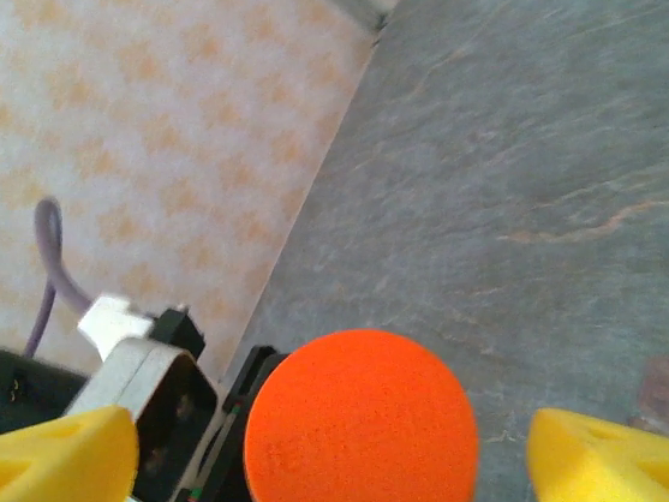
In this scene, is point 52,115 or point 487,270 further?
point 52,115

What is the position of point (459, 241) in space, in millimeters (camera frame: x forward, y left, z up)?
(456, -121, 9)

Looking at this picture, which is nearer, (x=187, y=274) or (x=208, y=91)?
(x=208, y=91)

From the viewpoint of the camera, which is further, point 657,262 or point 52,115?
point 52,115

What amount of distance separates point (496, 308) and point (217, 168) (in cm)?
48.4

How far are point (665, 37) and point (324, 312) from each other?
42.4 cm

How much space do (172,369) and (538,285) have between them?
31.7 cm

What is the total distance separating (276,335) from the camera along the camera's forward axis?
647mm

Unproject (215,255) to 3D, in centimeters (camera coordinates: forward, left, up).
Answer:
(75.3, 19.1, -0.7)

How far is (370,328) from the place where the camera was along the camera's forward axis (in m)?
0.509

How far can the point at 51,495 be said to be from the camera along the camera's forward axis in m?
0.066

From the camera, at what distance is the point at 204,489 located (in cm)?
17.7

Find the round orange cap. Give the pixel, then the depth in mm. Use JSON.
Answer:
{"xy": [362, 431], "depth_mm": 98}

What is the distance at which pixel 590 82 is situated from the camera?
40.6cm

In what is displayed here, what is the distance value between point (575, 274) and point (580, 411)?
0.329 ft

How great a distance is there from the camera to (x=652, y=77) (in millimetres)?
365

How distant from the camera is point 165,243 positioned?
0.708m

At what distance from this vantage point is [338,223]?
0.629 metres
